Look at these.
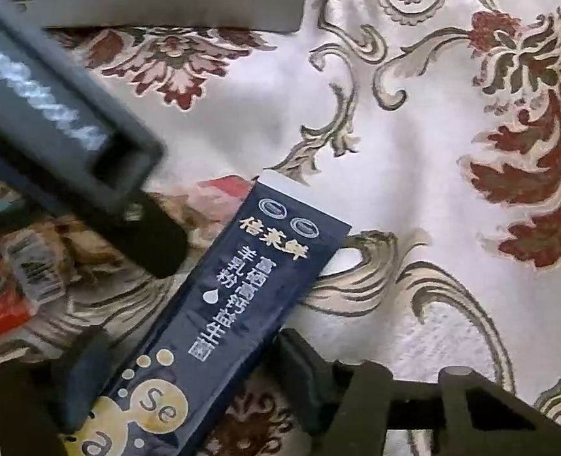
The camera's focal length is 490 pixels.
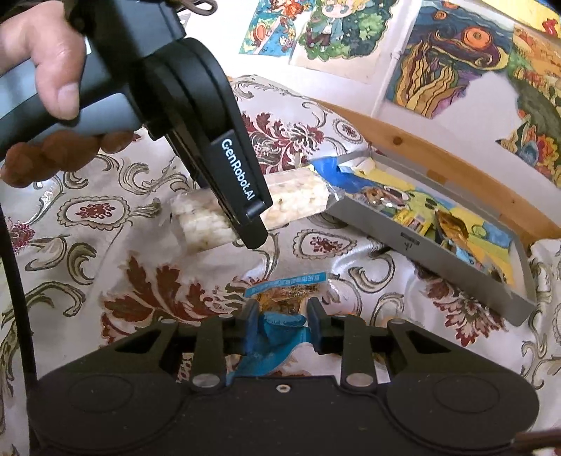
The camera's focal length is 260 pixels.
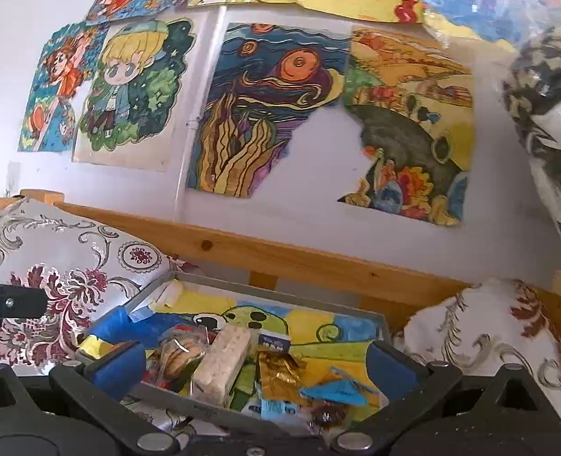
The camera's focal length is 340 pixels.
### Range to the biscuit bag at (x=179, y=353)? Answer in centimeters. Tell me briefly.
Estimated at 34.0 centimetres.

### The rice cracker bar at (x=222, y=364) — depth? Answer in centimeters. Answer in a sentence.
Its depth is about 32.3 centimetres.

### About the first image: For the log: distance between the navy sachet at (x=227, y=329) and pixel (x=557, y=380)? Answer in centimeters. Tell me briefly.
Straight line: 11.3 centimetres.

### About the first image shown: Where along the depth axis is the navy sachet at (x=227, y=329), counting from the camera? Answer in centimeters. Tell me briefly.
13.2 centimetres.

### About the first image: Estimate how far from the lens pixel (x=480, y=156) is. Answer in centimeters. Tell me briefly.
21.6 centimetres, roughly.

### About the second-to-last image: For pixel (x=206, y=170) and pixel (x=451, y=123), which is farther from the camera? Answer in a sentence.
The farther one is pixel (x=451, y=123).

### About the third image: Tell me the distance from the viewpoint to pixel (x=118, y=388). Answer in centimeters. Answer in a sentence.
The depth is 9.2 centimetres.

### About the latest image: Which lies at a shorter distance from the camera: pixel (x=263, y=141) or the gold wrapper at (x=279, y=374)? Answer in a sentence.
The gold wrapper at (x=279, y=374) is nearer.

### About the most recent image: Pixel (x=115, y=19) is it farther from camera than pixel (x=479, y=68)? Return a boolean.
true

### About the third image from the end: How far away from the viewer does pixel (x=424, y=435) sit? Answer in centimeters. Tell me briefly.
Roughly 12.5 centimetres.

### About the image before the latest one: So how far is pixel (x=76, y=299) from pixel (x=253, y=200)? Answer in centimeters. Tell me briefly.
Estimated: 15.7 centimetres.

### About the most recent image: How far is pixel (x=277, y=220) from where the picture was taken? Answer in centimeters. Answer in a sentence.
It's 62.7 centimetres away.

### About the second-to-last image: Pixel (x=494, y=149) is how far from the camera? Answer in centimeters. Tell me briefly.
41.7 centimetres, roughly.

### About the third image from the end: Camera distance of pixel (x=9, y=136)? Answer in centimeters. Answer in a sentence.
The camera is 6.7 centimetres from pixel (x=9, y=136).

